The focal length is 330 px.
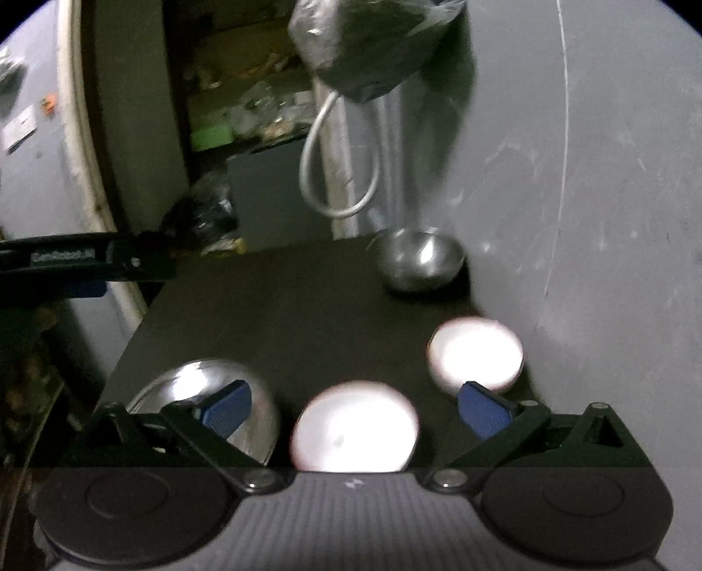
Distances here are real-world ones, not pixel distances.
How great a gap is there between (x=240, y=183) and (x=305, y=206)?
0.837 feet

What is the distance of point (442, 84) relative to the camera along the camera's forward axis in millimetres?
330

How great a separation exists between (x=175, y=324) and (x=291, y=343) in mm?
187

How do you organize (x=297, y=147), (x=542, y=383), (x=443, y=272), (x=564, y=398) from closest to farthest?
1. (x=564, y=398)
2. (x=542, y=383)
3. (x=443, y=272)
4. (x=297, y=147)

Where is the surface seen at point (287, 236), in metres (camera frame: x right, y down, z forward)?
(-0.263, -0.257, 1.196)

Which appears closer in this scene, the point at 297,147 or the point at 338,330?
the point at 338,330

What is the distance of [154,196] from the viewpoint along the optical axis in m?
1.564

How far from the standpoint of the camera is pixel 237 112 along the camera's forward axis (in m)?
1.507

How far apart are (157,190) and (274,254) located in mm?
1538

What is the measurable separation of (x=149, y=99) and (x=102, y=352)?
4.559ft

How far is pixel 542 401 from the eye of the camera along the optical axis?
25.3 centimetres

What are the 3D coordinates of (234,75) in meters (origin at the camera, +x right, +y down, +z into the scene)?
(-0.693, -1.289, 1.406)

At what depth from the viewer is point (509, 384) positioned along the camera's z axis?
0.238 meters

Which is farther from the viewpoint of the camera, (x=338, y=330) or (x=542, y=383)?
(x=338, y=330)

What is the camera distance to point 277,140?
1067 mm

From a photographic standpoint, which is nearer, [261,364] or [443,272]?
[261,364]

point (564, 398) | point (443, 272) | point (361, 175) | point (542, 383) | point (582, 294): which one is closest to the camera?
point (582, 294)

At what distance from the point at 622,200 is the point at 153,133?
2020 millimetres

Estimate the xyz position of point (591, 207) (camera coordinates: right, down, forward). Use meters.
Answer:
(0.150, -0.062, 0.163)

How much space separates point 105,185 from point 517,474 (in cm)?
110.0

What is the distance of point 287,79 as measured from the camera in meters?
1.490

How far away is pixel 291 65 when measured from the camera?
1.435 m

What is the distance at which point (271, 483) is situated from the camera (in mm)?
54
